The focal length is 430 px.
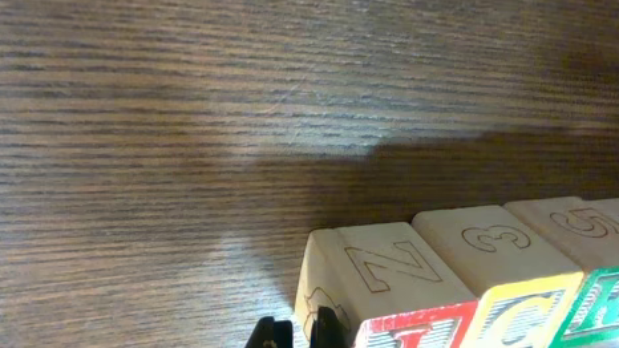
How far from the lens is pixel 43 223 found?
0.086m

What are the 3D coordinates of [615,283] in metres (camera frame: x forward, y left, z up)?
(0.107, -0.074, -0.027)

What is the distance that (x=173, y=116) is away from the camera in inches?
3.32

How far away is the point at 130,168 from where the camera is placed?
8.6 centimetres

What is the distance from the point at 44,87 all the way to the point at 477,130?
98 millimetres

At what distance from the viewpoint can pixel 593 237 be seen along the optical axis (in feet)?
0.380

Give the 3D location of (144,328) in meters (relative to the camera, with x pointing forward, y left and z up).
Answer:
(0.107, 0.043, -0.040)

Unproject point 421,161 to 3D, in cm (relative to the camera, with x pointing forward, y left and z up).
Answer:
(11.1, -2.8, 0.3)

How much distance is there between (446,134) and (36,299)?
0.105m

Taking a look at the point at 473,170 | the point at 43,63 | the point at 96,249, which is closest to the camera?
the point at 43,63

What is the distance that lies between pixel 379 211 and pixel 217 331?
55 millimetres

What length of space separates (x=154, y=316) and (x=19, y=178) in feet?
0.156

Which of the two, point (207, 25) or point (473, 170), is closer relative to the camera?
point (207, 25)

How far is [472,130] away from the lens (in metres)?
0.112

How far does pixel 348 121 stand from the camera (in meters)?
0.098

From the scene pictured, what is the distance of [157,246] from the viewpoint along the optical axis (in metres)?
0.097

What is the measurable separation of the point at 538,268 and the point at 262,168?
0.220 feet

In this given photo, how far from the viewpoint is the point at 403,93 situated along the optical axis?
100mm

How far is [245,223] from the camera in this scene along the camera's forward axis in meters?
0.102

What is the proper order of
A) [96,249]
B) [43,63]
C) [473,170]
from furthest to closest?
[473,170], [96,249], [43,63]

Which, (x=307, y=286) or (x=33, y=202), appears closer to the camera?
(x=33, y=202)

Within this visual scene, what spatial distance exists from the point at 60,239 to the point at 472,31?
0.329 ft

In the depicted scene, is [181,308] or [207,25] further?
[181,308]
